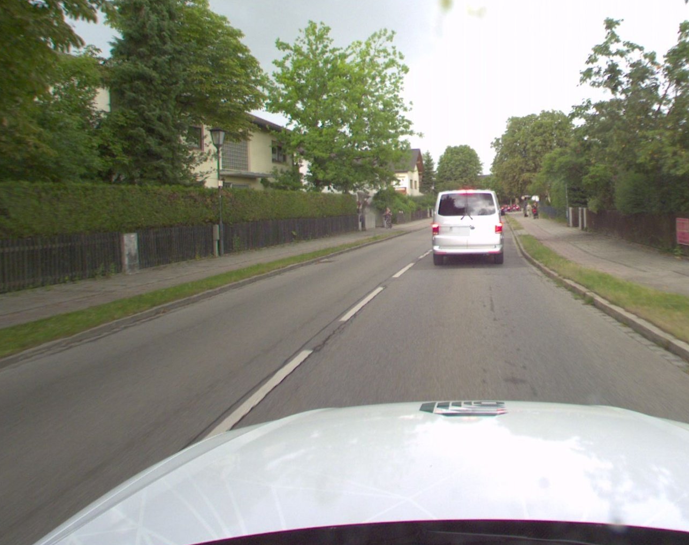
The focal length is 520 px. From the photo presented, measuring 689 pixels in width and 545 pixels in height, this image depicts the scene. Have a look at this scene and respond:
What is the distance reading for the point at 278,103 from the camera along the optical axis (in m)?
31.8

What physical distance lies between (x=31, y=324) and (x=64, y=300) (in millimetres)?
2324

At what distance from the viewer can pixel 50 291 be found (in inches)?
476

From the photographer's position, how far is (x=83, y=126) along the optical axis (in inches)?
662

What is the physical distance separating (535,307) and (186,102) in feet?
58.2

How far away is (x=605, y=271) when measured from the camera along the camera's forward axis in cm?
900

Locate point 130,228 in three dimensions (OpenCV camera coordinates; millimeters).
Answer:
(-5260, -1190, 14693)

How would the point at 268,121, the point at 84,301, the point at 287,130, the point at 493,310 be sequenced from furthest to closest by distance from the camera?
the point at 268,121 > the point at 287,130 > the point at 84,301 > the point at 493,310

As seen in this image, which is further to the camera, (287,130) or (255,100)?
(287,130)

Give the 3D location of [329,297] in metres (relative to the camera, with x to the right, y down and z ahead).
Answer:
(-0.19, 0.41, 9.57)

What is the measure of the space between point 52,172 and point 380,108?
21.9m

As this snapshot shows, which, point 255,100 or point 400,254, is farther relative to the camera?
point 255,100

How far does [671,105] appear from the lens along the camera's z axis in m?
9.91

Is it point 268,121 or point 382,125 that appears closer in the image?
point 382,125

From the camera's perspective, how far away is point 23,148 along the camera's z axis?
1163 cm

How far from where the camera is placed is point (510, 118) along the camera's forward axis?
2367 inches

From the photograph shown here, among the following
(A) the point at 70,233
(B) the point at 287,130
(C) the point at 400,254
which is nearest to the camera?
(A) the point at 70,233

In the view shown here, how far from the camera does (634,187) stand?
14.0 metres

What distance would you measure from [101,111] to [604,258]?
18.2 m

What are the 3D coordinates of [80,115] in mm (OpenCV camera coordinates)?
(-7589, -4664, 16916)

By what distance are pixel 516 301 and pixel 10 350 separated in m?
6.47

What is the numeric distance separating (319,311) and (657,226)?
9.80 metres

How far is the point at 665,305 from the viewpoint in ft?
20.1
